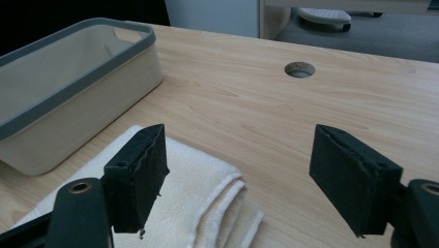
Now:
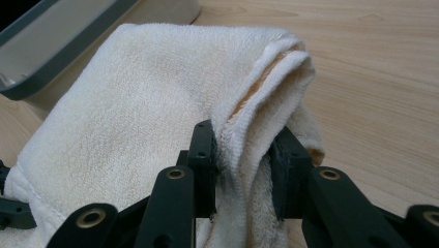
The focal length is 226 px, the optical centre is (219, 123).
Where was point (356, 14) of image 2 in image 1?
[277, 103]
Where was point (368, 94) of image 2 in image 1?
[280, 162]
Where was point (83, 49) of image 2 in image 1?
[56, 105]
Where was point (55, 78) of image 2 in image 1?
[23, 128]
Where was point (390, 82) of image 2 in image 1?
[294, 154]
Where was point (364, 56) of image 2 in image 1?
[280, 134]
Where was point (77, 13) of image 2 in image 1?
[45, 64]
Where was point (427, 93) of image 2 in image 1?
hidden
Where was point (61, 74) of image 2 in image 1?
[30, 125]
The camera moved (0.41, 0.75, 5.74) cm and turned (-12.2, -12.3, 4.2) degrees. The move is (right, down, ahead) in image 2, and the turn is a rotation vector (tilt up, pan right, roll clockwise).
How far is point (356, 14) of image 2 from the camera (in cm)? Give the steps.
In image 1: (277, 103)
Lens distortion: small
Corrected for the turn = (277, 103) rotated by (12.2, 12.3, -4.2) degrees = (333, 42)
Parallax in y = 42 - 14 = 28 px
Pixels from centre = 42 - 123 = -81 px
Depth = (focal length * move down - pixels from centre * move ahead) / parallax = (226 * 0.75 - (-81) * 5.74) / 28 = (169.5 - (-464.94)) / 28 = 634.44 / 28 = 22.7 cm
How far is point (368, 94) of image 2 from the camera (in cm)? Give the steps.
In image 1: (280, 162)
Lens distortion: small
Corrected for the turn = (280, 162) rotated by (12.2, 12.3, -4.2) degrees = (336, 108)
Parallax in x = 336 - 368 = -32 px
Pixels from centre = 336 - 219 = 117 px
Depth = (focal length * move right - pixels from centre * move ahead) / parallax = (226 * 0.41 - 117 * 5.74) / (-32) = (92.66 - 671.58) / (-32) = -578.92 / (-32) = 18.1 cm
